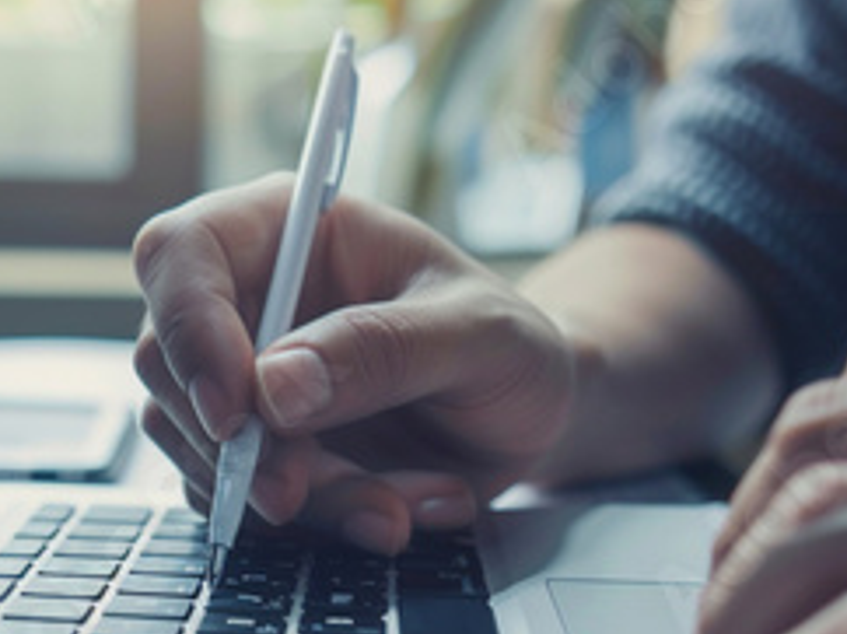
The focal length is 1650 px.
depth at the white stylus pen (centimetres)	36.6
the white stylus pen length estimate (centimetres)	12.6
